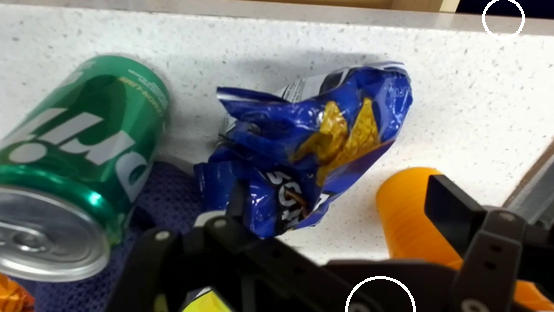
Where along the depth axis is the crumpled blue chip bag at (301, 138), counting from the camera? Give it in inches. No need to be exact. 6
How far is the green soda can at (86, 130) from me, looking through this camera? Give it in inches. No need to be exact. 5
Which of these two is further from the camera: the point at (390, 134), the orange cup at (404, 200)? orange cup at (404, 200)
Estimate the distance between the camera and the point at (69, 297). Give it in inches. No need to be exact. 8
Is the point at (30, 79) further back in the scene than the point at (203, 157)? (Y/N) N
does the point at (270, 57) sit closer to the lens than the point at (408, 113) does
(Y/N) Y
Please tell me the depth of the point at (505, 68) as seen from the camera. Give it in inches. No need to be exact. 8
